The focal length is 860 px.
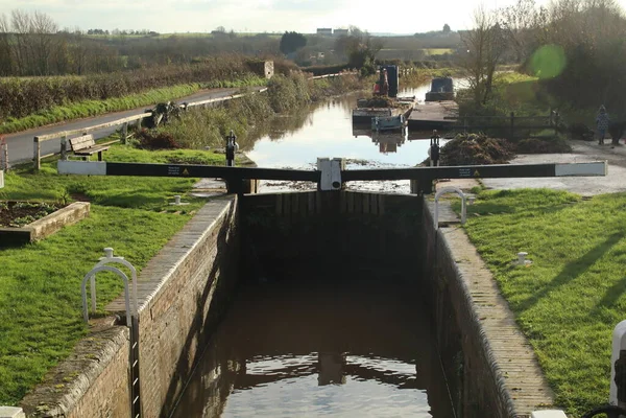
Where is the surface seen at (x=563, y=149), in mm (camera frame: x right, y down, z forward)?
(6595, -1549, 22688)

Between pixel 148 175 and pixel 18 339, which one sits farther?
pixel 148 175

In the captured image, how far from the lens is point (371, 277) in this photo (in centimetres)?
1545

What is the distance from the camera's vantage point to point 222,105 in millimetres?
34094

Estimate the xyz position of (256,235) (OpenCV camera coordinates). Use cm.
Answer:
(-103, 48, 1565)

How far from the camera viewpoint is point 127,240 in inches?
447

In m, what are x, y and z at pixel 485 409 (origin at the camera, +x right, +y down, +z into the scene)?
(1.51, 1.75, 7.56)

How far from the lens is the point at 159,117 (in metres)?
24.9

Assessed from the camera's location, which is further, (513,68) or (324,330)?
(513,68)

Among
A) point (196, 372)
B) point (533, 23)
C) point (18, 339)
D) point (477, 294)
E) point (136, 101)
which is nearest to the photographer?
point (18, 339)

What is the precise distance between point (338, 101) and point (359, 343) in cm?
4291

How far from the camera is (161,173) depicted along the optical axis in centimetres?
1483

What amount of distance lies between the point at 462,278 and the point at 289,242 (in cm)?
640

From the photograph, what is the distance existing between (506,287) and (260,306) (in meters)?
5.54

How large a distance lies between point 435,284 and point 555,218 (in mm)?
2049

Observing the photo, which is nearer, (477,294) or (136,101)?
(477,294)

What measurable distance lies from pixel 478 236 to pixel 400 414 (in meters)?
3.02

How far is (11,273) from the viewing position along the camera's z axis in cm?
954

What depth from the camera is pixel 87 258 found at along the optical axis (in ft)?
33.9

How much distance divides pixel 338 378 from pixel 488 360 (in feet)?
12.4

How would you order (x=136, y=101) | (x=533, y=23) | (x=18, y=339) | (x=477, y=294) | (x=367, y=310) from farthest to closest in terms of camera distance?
(x=533, y=23)
(x=136, y=101)
(x=367, y=310)
(x=477, y=294)
(x=18, y=339)

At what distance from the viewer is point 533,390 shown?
259 inches

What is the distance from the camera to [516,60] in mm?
68500
